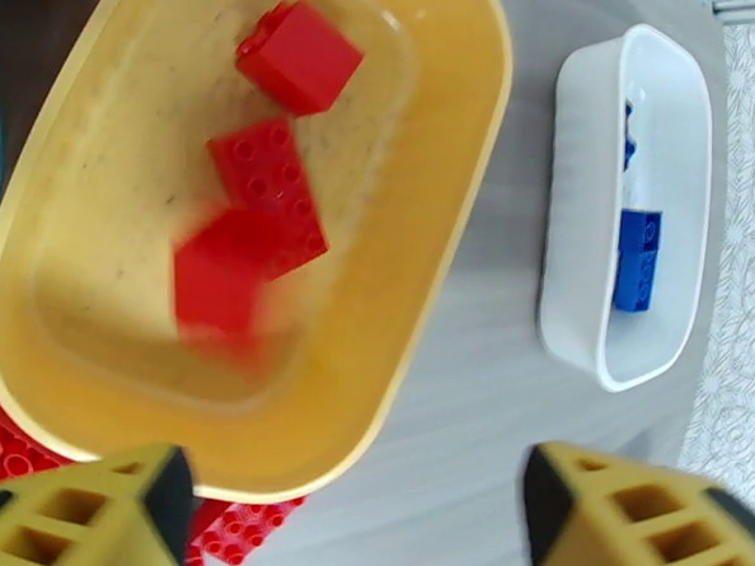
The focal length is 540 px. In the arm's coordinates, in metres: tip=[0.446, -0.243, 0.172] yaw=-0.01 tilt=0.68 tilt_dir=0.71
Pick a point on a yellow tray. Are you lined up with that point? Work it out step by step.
Yellow tray: at (85, 364)
Where the gripper would land if it went straight down: (160, 314)
Error right in the picture ≈ -0.037 m
Error up in the picture ≈ -0.020 m
Picture right, in the arm's axes = (cos(yaw), sin(yaw)) = (cos(-0.01), sin(-0.01)) = (1.000, -0.010)
Picture up, in the arm's axes = (-sin(yaw), cos(yaw)) = (0.010, 1.000)
Move = error right * picture right + error up * picture up = -0.037 * (1.000, -0.010) + (-0.020) * (0.010, 1.000) = (-0.037, -0.020) m
Goal = tip + move = (0.446, -0.243) + (-0.037, -0.020) = (0.409, -0.263) m
Length of the move = sqrt((-0.037)^2 + (-0.020)^2) = 0.042 m
Lined up (within 0.02 m)? 0.042 >= 0.02, so no
